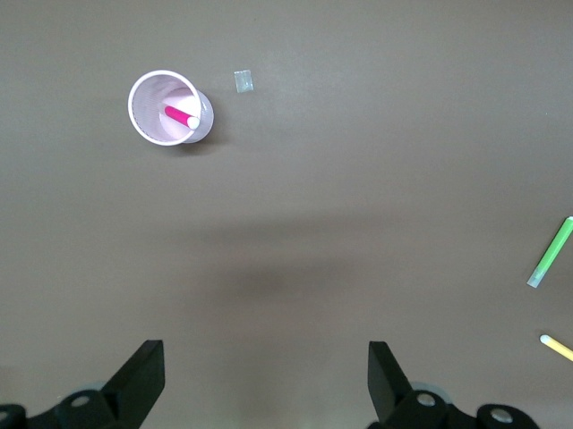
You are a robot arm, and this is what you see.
Prompt: How far does the camera sit from pixel (294,43) in centimeters?
Response: 50

Prompt: From pixel (157,127), how far is pixel (143,205) in centimeters?
Response: 13

Prompt: How far is pixel (480,14) from where the picture was taken in centimeters?
Response: 50

Prompt: Pixel (480,14) to pixel (288,315), how far in centimeters?
Response: 55

